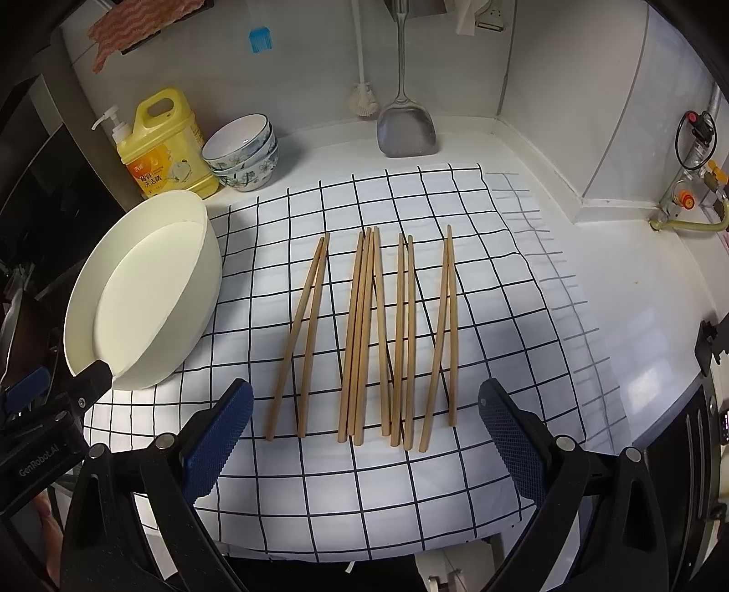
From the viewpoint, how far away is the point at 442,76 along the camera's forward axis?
1.150ft

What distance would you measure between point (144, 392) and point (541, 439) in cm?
38.3

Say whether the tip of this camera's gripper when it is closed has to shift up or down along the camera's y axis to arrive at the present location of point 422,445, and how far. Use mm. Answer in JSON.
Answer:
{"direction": "down", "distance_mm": 82}

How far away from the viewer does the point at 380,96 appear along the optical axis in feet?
1.227

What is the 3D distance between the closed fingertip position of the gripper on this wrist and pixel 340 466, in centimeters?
13.8

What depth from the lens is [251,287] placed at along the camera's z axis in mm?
311

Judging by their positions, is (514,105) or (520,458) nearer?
(520,458)

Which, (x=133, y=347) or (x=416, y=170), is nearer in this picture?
(x=133, y=347)

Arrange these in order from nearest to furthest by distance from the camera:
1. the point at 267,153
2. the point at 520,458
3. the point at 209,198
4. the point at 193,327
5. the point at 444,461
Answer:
1. the point at 520,458
2. the point at 444,461
3. the point at 193,327
4. the point at 267,153
5. the point at 209,198

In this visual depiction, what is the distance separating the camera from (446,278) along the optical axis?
0.296 metres

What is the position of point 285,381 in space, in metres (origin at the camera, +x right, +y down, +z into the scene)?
(-0.078, 0.069, 0.260)

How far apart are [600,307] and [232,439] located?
39.9 centimetres

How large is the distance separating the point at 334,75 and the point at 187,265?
36.8 centimetres

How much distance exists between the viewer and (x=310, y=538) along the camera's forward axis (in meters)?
0.186

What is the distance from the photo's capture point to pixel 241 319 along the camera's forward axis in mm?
292

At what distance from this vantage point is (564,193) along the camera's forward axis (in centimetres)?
33.1

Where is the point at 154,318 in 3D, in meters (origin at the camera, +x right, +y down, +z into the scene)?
(-0.265, 0.010, 0.279)

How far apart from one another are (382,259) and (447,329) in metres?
0.108

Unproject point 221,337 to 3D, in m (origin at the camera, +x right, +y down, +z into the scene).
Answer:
(-0.161, 0.029, 0.284)

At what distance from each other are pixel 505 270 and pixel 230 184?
1.324 feet

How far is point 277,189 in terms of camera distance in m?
0.398

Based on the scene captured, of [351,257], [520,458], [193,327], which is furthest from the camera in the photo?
[351,257]

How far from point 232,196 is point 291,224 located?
0.505 ft

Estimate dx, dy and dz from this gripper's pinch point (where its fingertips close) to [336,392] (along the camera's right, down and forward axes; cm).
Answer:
(-2.8, 3.9, 12.3)

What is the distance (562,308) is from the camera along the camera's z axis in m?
0.272

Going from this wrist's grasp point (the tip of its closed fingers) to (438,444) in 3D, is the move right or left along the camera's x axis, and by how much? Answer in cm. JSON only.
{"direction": "right", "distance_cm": 6.3}

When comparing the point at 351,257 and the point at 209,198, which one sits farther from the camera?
the point at 209,198
